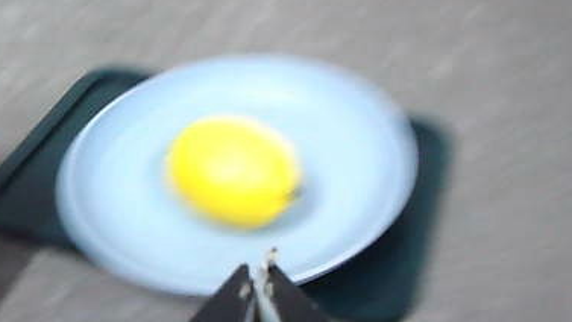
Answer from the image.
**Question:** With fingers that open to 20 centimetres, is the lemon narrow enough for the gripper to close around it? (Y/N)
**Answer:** Y

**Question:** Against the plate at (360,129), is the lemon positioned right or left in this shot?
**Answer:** left

